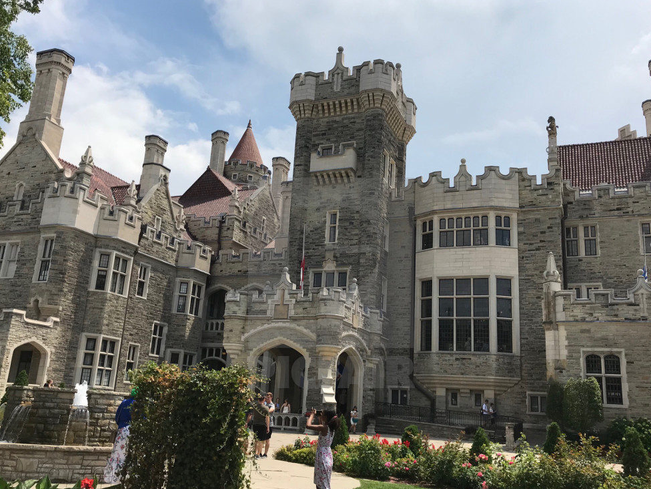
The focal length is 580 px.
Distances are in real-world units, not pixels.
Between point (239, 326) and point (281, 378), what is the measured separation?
5151 mm

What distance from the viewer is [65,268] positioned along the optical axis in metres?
24.5

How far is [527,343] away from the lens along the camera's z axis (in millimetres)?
25182

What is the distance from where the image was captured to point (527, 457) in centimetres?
1224

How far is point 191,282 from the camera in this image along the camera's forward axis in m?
30.8

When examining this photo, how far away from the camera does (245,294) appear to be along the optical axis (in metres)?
24.5

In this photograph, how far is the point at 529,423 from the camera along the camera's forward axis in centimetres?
2352

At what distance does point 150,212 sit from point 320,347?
13107 mm

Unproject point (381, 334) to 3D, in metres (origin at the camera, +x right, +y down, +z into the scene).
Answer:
(2.55, 4.10, 26.30)

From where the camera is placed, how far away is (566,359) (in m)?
21.8

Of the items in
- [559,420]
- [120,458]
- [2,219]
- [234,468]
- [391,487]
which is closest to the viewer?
[234,468]

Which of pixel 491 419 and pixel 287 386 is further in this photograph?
pixel 287 386

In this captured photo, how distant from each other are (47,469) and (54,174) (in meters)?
19.6

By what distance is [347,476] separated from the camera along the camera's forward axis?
13267 millimetres

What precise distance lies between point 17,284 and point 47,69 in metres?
11.0

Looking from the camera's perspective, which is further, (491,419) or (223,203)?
(223,203)

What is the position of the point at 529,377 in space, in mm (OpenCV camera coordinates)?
(8838, 5751, 24763)

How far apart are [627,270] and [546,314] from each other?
19.6 ft

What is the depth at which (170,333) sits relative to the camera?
29591mm

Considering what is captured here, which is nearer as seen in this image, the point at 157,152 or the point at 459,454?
the point at 459,454

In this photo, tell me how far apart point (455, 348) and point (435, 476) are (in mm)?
13858

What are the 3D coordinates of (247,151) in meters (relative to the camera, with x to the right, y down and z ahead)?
(-7.05, -8.39, 52.47)

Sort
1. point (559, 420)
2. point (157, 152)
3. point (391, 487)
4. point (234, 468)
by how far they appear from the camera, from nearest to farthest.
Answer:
point (234, 468) → point (391, 487) → point (559, 420) → point (157, 152)
